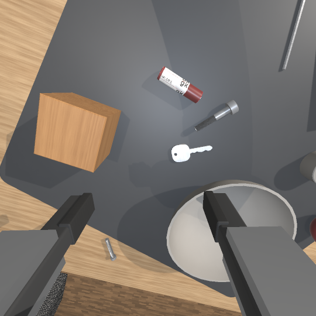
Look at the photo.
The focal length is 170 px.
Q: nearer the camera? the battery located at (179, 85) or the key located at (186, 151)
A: The battery.
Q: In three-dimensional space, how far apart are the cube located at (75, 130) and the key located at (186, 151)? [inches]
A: 5 in.
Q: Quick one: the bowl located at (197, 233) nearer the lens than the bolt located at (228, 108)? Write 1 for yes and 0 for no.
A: 0
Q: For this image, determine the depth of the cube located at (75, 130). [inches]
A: 6 in.
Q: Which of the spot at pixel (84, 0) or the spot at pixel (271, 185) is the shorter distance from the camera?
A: The spot at pixel (84, 0).
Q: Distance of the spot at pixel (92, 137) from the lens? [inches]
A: 6 in.
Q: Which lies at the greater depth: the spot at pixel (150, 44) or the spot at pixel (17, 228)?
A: The spot at pixel (17, 228).
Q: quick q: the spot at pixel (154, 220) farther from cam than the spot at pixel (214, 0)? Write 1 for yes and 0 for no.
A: 1
